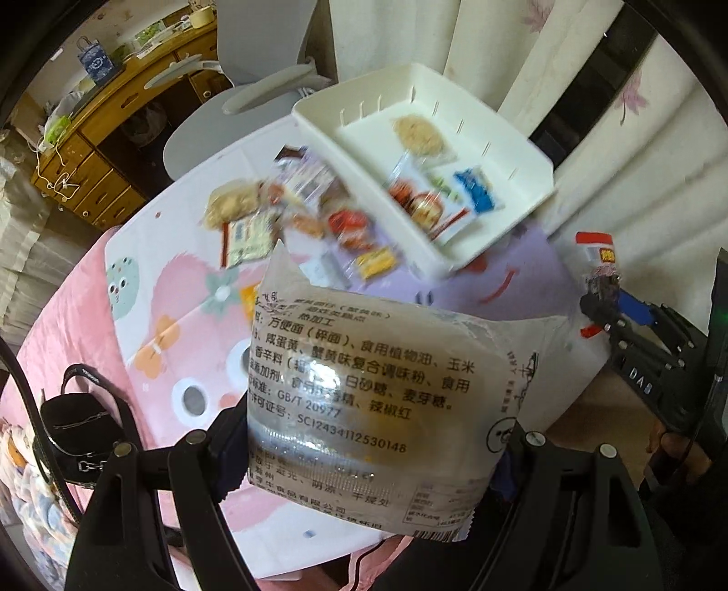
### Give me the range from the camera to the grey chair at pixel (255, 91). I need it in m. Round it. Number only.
0.41

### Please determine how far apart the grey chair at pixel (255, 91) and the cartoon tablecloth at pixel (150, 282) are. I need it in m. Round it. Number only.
0.42

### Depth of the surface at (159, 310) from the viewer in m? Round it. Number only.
0.34

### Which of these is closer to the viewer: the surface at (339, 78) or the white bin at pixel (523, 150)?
white bin at pixel (523, 150)

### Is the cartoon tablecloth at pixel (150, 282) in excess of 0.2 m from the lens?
yes

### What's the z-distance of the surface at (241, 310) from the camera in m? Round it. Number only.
0.34

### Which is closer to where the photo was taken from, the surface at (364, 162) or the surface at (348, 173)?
surface at (348, 173)

